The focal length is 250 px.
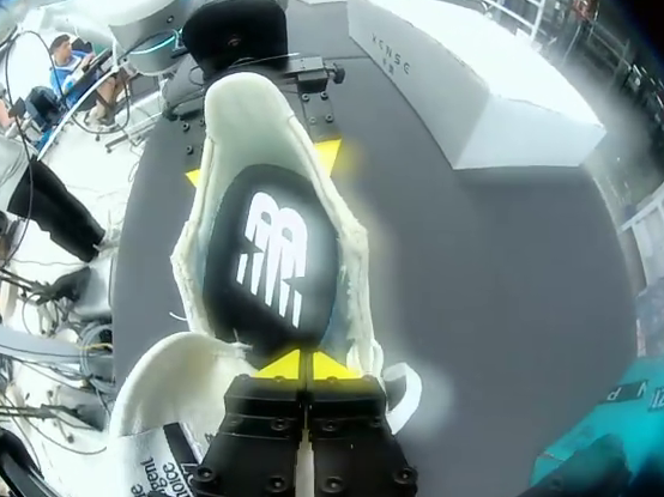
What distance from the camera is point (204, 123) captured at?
15.7 centimetres

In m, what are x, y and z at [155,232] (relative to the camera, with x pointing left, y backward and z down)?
(0.179, -0.213, -0.018)

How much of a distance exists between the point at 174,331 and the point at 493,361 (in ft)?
0.884

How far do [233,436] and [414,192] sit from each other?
0.221m

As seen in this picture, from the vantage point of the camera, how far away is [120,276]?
0.197 m

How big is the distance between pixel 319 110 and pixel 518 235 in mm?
216

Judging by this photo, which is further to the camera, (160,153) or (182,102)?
(160,153)

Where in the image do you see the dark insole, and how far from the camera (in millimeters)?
(267, 259), 121 millimeters

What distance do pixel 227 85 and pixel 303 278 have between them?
0.110 metres

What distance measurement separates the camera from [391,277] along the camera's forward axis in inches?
7.53

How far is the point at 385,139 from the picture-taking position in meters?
0.244

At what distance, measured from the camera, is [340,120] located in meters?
0.257

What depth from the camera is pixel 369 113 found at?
0.856 ft

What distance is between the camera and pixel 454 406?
15.2 centimetres

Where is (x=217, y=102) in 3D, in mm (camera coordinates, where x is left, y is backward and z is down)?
(60, -110, -80)

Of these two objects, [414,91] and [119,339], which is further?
[414,91]

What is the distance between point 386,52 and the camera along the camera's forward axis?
267mm

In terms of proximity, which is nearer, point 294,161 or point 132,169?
point 294,161
